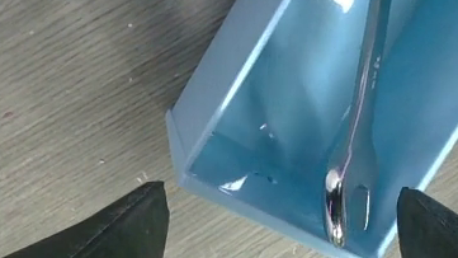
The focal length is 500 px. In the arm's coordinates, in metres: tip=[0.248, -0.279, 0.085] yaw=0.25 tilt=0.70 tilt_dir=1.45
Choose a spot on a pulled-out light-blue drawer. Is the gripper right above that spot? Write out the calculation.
Pulled-out light-blue drawer: pixel (255, 117)
Where the gripper would land: (242, 149)
Error right in the image ≈ 0.010 m
Error up in the image ≈ 0.009 m
Image right, in the arm's axes = (cos(yaw), sin(yaw)) = (cos(0.25), sin(0.25)) = (0.969, 0.247)
Image up, in the arm's axes = (-sin(yaw), cos(yaw)) = (-0.247, 0.969)
Move = error right × image right + error up × image up = 0.010 × (0.969, 0.247) + 0.009 × (-0.247, 0.969) = (0.007, 0.011) m
New position = tip + move = (0.248, -0.279) + (0.007, 0.011) = (0.255, -0.268) m
Length of the move = √(0.007² + 0.011²) = 0.013 m
Lined up (within 0.02 m)? 0.013 < 0.02, so yes
